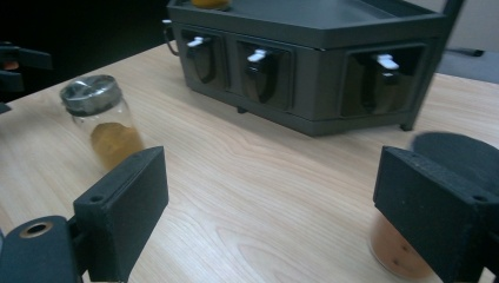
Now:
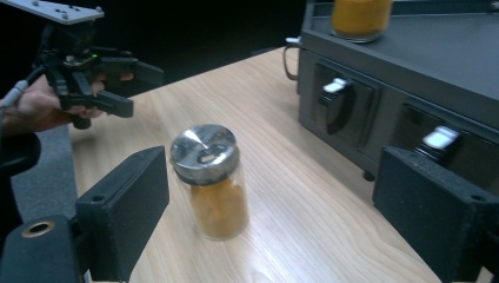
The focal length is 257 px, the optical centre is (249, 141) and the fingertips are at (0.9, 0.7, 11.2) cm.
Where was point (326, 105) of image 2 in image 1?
[192, 58]
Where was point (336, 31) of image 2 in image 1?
[195, 6]
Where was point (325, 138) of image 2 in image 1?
[207, 92]
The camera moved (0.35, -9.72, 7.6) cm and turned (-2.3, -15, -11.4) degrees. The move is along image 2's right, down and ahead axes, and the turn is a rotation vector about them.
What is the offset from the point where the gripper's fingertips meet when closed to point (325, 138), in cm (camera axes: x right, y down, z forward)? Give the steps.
Same point in image 1: (207, 92)
Lens distortion: small
Corrected for the turn = (207, 92) rotated by (2.3, 15, 11.4) degrees = (286, 81)
Disparity in y = 81 - 138 = -57 px
Pixels from centre = 81 - 141 = -60 px
Depth = (focal length * move down - pixels from centre * move ahead) / disparity = (257 * (-9.72) - (-60) * 7.6) / (-57) = (-2498.04 - (-456)) / (-57) = -2042.04 / (-57) = 35.8 cm
Right of the camera = (x - centre x) * depth / focal length = (325 - 249) * 35.8 / 257 = 10.6 cm
Down from the camera = (y - centre y) * depth / focal length = (138 - 141) * 35.8 / 257 = -0.4 cm
From the fingertips = (right, down, depth) - fingertips = (10.6, -0.4, 35.8) - (0.9, 0.7, 11.2) = (9.7, -1.1, 24.6) cm
Is that point where the fingertips would close? no
